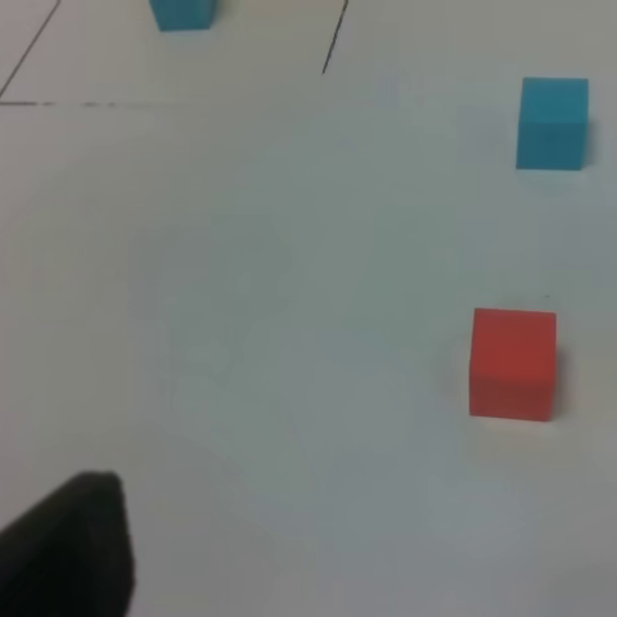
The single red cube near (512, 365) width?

approx. 4.1 cm

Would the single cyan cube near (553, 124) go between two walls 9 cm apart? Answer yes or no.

yes

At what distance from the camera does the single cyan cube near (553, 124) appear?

approx. 47.0 cm

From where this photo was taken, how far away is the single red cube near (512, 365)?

approx. 37.1 cm

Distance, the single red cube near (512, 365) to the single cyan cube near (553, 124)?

approx. 17.4 cm

